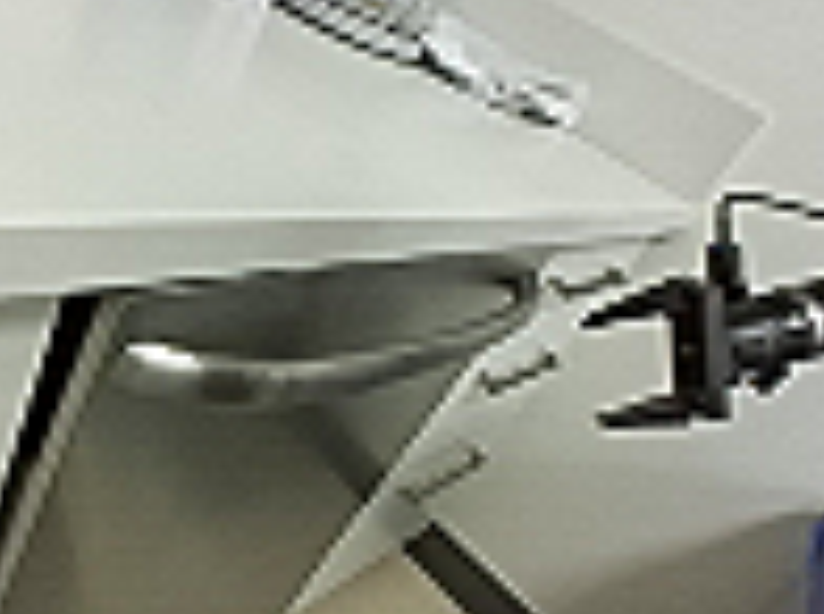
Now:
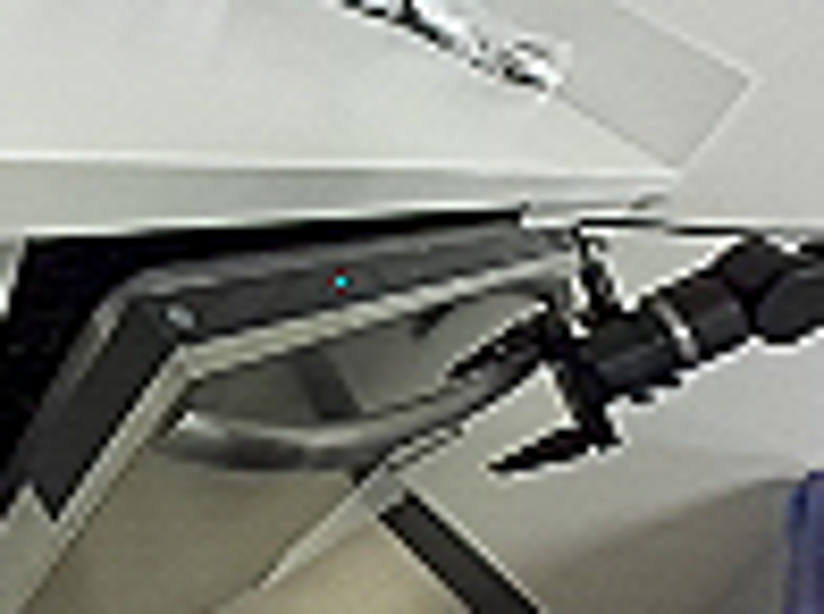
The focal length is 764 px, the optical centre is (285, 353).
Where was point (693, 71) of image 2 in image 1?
[709, 108]
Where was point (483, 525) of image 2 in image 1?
[505, 555]
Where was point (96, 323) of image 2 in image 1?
moved
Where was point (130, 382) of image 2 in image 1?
moved
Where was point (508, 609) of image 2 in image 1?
out of view
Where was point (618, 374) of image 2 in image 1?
moved
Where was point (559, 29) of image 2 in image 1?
[575, 70]
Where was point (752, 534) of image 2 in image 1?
[776, 567]
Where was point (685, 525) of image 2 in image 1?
[708, 558]
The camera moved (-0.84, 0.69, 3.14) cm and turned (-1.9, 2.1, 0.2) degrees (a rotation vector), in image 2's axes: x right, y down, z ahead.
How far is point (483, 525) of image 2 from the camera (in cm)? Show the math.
Same point in image 1: (505, 555)
Lens distortion: small
Corrected for the turn = (505, 555) rotated by (1.9, -2.1, -0.2) degrees = (474, 526)
Shift in x = 474 - 483 = -9 px, too small to triangulate
Depth by eye ~ 143.6 cm
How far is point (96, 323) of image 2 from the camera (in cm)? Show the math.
Same point in image 1: it moved, so can't triangulate
Depth by eye ~ 39.7 cm
